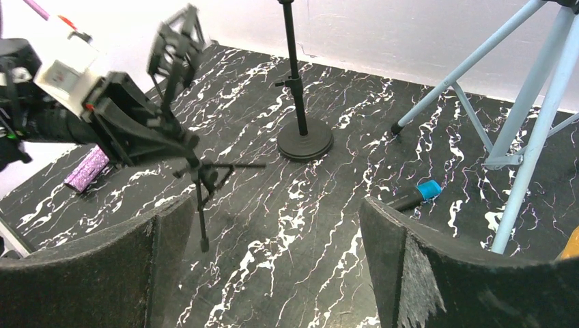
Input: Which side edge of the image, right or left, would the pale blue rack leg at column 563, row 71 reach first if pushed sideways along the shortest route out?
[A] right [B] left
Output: A
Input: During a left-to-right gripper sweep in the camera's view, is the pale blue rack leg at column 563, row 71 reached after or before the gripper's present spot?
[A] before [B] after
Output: B
